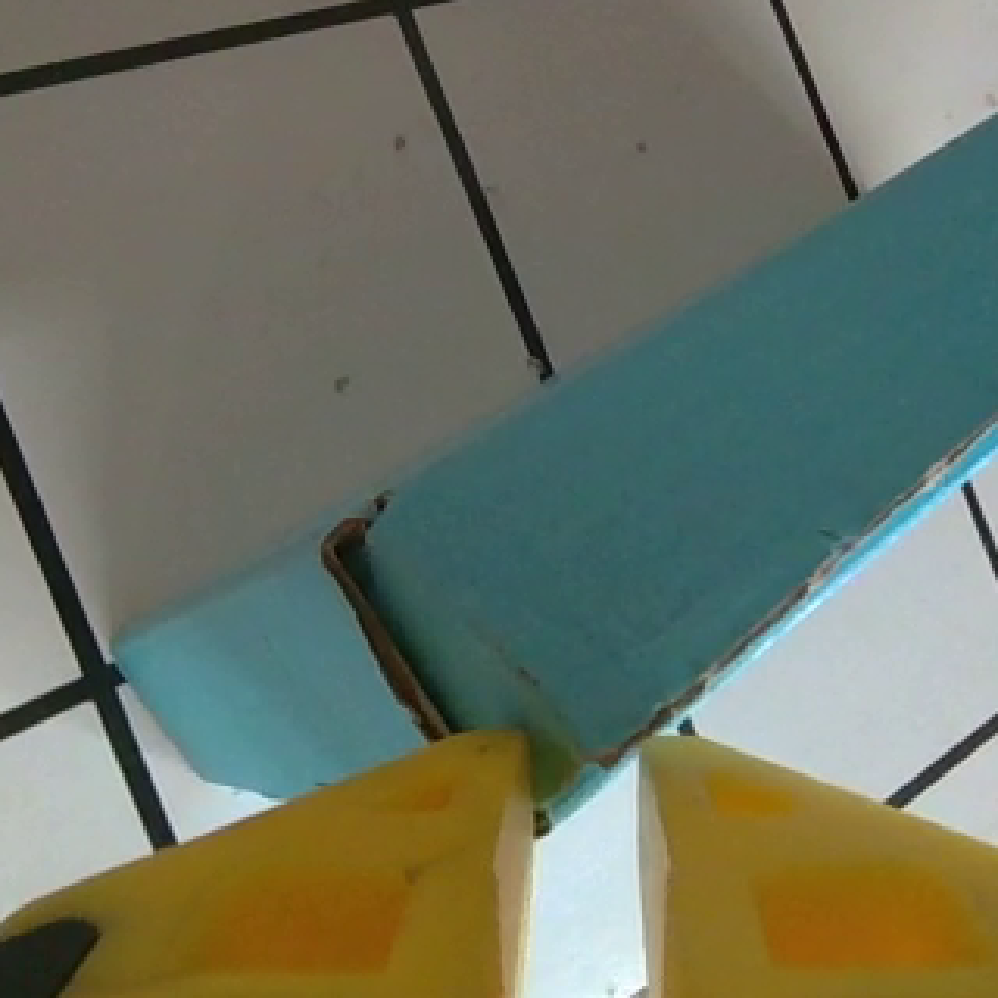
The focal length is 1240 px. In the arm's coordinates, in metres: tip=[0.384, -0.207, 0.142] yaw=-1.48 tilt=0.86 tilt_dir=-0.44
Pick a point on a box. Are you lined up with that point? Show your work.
Box: pixel (912, 397)
Where the gripper would land, going straight down: (272, 739)
Offset right in the image: about 0.033 m
Offset up in the image: about 0.033 m
Image right, in the arm's axes = (cos(yaw), sin(yaw)) = (cos(-1.48), sin(-1.48)) = (0.091, -0.996)
Image up, in the arm's axes = (-sin(yaw), cos(yaw)) = (0.996, 0.091)
Move = offset right * image right + offset up * image up = 0.033 * (0.091, -0.996) + 0.033 * (0.996, 0.091) = (0.036, -0.030) m
Target = tip + move = (0.384, -0.207) + (0.036, -0.030) = (0.420, -0.237) m
Length of the move = sqrt(0.036^2 + (-0.030)^2) = 0.047 m
Lined up (within 0.02 m)? 0.047 >= 0.02, so no
